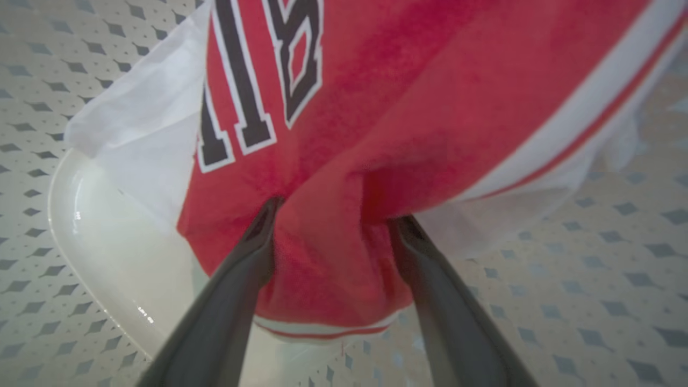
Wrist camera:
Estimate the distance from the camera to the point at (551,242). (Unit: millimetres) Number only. 112
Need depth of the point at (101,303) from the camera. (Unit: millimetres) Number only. 147
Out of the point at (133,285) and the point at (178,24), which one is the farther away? point at (133,285)
